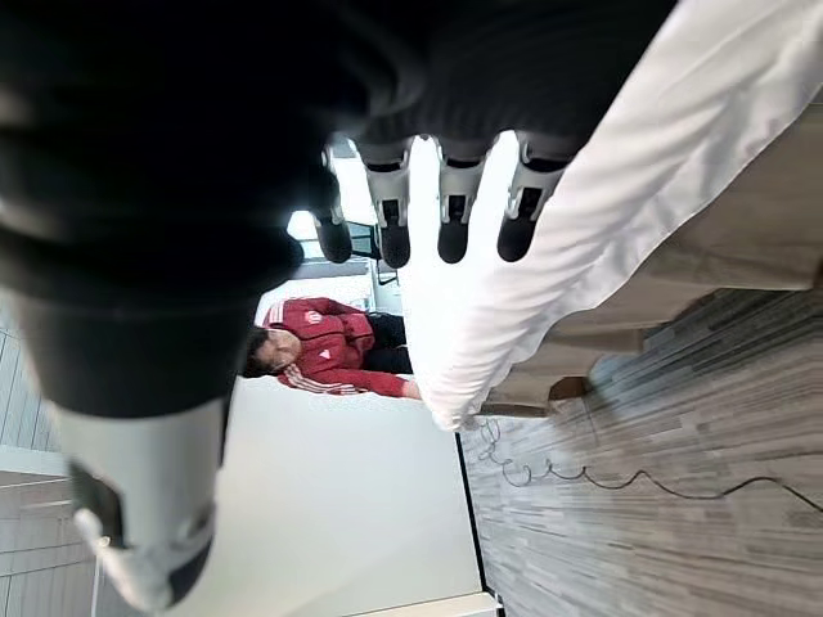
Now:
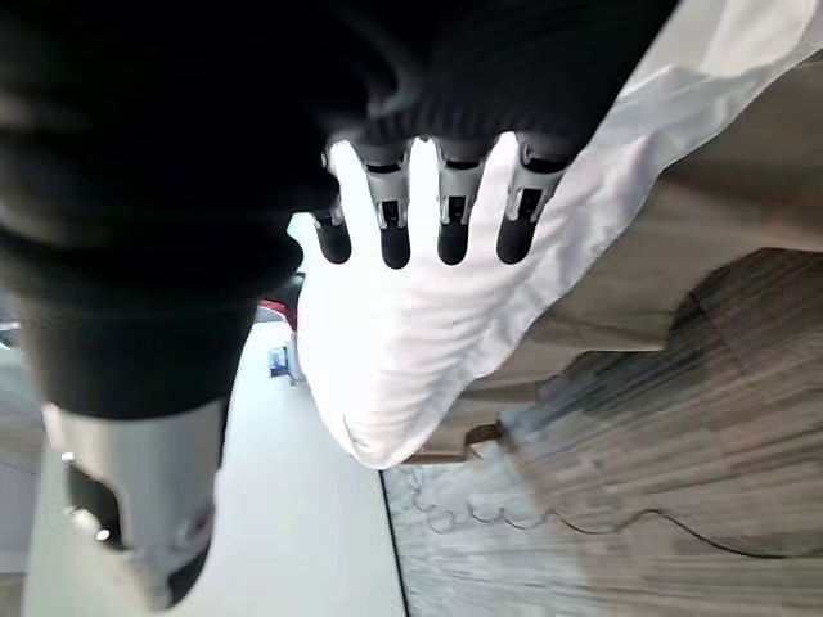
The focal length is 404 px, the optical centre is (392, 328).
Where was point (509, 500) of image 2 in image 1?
[594, 459]
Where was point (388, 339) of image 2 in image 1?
[482, 274]
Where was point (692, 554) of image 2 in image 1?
[809, 527]
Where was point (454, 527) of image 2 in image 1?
[531, 482]
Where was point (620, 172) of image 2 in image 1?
[791, 45]
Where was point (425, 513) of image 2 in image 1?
[500, 466]
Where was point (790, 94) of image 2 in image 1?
out of view
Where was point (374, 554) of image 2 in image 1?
[448, 501]
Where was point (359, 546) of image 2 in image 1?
[433, 492]
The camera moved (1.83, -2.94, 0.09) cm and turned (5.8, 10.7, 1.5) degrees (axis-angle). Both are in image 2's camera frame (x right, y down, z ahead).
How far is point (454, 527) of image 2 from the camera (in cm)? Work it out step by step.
Match in image 1: (531, 482)
Lens distortion: small
Without the rotation = (531, 482) rotated by (-5.8, -10.7, -1.5) degrees = (459, 520)
Shift in y = 520 - 527 = -7 px, too small to triangulate
Depth ≈ 168.9 cm
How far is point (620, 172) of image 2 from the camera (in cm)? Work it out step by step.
Match in image 1: (791, 45)
Lens distortion: too large to triangulate
Depth ≈ 22.8 cm
